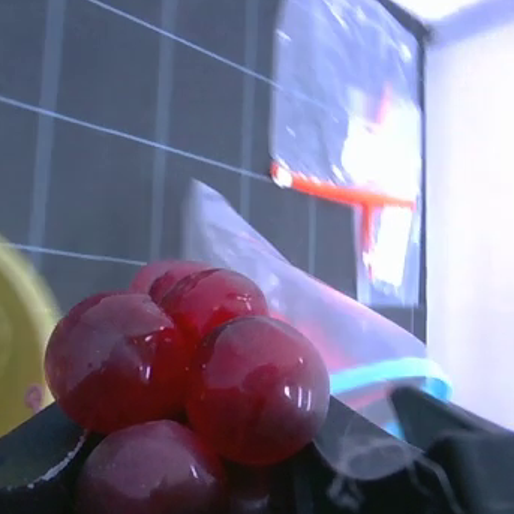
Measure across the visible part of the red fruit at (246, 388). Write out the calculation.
Real size ≈ 1.9 cm
Endpoints: (191, 379), (327, 403)
Apparent size = √((327 - 191)² + (403 - 379)²) = 138 px
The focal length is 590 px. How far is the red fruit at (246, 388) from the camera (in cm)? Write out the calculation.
Depth = focal length × real size / apparent size = 590 × 1.9 / 138 = 8.1 cm
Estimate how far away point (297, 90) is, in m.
0.648
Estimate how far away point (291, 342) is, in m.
0.082
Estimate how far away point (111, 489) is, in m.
0.042
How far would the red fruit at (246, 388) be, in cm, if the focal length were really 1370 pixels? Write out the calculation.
Depth = focal length × real size / apparent size = 1370 × 1.9 / 138 = 18.9 cm
